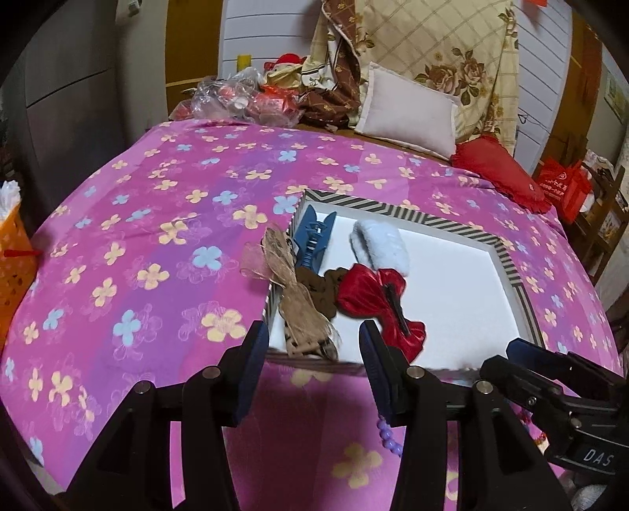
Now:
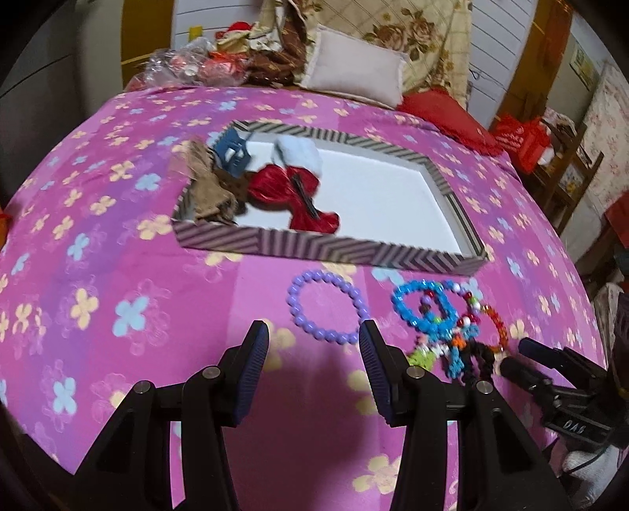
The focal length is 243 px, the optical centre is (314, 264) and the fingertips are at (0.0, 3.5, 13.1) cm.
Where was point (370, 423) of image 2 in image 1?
out of view
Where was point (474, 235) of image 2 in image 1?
[535, 327]
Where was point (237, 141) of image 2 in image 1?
[316, 225]
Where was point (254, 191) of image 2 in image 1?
[344, 301]
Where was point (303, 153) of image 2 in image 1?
[391, 249]
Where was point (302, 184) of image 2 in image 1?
[393, 293]
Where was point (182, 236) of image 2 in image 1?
[270, 356]
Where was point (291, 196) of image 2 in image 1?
[382, 308]
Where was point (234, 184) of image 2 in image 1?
[320, 289]
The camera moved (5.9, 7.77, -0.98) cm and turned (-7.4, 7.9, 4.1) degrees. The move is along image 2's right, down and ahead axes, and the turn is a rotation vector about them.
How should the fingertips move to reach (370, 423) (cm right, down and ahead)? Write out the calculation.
Same point in image 1: out of view, so can't triangulate
Estimated depth ~ 14.8 cm
Right of the camera ~ 4.1 cm
Down from the camera ~ 11.8 cm
From the fingertips = (right, down, depth) - fingertips = (4.1, 11.8, 14.8) - (0.0, 3.5, 13.1) = (4.1, 8.3, 1.7) cm
Is that point where the fingertips would close? no
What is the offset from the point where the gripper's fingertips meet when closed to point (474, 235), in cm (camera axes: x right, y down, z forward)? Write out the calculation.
Same point in image 1: (535, 327)
Lens distortion: too large to triangulate
Estimated depth ~ 25.3 cm
Right of the camera ~ 19.8 cm
Down from the camera ~ -3.6 cm
From the fingertips = (right, down, depth) - fingertips = (19.8, -3.6, 25.3) - (0.0, 3.5, 13.1) = (19.8, -7.1, 12.2) cm
Is that point where the fingertips would close? no
